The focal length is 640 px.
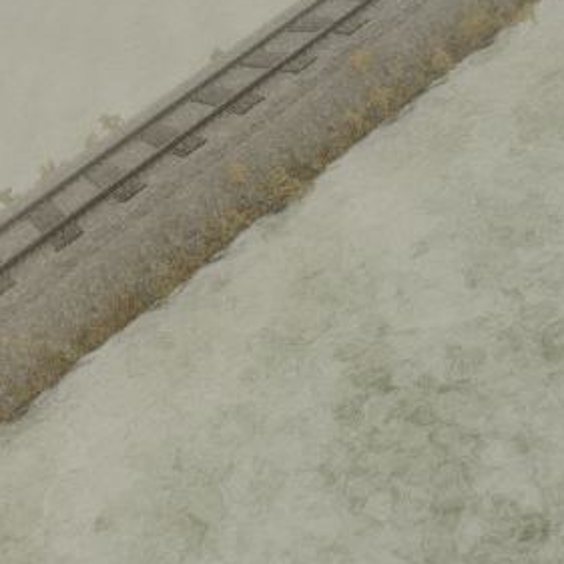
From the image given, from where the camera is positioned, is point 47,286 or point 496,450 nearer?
point 496,450

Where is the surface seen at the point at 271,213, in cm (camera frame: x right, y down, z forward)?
(-21, -114, 1055)

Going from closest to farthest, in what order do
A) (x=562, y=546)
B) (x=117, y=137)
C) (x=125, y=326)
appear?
(x=562, y=546) < (x=125, y=326) < (x=117, y=137)

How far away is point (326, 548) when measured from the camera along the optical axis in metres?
6.99

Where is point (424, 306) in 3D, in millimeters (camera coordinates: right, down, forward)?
(1701, 236, 8713)

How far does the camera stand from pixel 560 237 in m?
8.71

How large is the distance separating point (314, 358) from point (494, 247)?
2721 mm

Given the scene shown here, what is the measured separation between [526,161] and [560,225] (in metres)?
1.48

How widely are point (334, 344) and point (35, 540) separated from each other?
4.51m

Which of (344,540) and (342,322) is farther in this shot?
(342,322)

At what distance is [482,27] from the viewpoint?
1146cm

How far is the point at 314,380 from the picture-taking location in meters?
8.51

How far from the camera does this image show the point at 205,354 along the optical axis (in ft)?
31.2

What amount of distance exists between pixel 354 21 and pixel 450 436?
877 cm

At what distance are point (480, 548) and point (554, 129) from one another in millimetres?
6281

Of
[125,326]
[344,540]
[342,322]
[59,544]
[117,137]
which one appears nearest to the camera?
[344,540]

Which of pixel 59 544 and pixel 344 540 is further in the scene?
pixel 59 544

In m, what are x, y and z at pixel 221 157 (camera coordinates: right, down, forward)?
(-1.08, -2.22, 11.20)

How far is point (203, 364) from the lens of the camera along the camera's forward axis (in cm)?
938

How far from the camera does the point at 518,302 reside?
325 inches

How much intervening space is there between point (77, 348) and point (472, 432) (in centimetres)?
538

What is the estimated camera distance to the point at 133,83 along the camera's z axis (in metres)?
19.3

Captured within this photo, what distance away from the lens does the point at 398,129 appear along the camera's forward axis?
11323 millimetres
